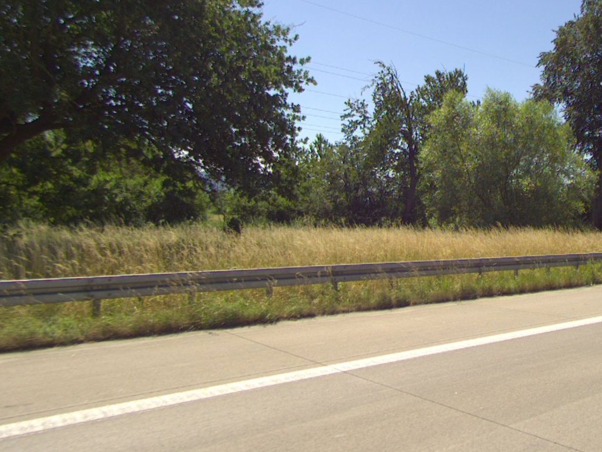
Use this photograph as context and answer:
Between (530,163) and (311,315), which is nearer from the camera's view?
(311,315)

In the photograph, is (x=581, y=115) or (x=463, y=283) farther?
(x=581, y=115)

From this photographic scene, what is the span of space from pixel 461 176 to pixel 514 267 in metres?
20.3

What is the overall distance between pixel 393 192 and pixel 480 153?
1794 centimetres

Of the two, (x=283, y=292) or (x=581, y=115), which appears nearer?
(x=283, y=292)

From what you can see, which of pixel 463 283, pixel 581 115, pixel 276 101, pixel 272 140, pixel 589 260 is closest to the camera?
pixel 463 283

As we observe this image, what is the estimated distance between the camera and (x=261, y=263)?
1159 cm

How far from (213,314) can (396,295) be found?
11.5 feet

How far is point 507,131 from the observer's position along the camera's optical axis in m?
33.5

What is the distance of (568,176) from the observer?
36221 millimetres

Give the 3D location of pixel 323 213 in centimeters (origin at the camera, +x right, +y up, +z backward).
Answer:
(188, 96, -4659)

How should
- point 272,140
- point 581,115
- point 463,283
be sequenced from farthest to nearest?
point 581,115 > point 272,140 > point 463,283

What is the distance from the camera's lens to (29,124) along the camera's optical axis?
65.5ft

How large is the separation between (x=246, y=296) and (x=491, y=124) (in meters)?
25.6

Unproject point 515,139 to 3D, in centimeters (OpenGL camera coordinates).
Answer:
(1242, 486, -3241)

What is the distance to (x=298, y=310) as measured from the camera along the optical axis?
31.2ft

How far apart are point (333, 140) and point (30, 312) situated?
4577 cm

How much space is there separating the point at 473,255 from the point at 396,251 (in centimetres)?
173

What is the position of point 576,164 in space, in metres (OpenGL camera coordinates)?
(16.85, 3.63, -33.67)

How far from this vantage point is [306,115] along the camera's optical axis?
62.0 feet

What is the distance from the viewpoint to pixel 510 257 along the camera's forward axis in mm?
13108

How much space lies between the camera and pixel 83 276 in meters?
8.38

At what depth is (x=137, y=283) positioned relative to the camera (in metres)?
8.81
